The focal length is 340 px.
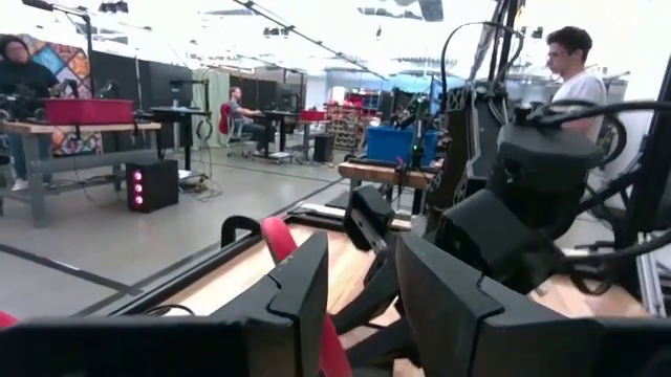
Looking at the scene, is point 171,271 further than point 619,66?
No

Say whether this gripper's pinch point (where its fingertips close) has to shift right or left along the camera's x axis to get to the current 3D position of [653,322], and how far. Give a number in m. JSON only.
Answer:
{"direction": "right", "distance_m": 0.023}

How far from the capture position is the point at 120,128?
10.405 ft

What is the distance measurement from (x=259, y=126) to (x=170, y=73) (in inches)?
69.85

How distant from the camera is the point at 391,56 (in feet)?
16.638

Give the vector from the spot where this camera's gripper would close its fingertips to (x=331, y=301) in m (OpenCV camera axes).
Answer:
(-0.020, 0.158, 0.438)

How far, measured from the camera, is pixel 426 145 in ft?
6.646

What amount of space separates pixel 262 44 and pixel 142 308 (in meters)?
5.491

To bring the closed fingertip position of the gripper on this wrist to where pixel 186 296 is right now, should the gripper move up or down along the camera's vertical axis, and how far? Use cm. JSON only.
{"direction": "down", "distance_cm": 14.6}

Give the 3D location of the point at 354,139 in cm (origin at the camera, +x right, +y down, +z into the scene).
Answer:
(28.6, -85.5, 565.2)

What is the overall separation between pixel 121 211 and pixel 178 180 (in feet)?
2.581

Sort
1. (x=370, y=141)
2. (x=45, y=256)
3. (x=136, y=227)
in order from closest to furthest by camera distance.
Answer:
(x=370, y=141)
(x=45, y=256)
(x=136, y=227)

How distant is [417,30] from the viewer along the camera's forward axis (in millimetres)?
4861

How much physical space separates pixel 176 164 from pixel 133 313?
346.4 centimetres

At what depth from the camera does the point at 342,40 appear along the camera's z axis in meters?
5.173

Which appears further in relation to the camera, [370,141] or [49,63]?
[49,63]

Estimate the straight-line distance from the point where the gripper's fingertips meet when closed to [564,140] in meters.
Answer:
0.202

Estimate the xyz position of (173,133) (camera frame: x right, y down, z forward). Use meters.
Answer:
(-1.977, -0.695, 4.069)

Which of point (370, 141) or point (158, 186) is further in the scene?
point (158, 186)

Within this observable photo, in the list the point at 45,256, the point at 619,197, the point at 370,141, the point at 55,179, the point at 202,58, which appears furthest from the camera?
the point at 202,58

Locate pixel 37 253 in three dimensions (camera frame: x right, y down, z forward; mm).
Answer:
(-2124, 444, 2372)

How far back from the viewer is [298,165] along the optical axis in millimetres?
5701

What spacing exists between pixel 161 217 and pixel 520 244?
140.17 inches

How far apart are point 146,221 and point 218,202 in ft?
2.748

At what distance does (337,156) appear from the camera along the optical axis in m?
5.893

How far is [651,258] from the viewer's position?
2.030ft

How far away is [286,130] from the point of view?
5.760 meters
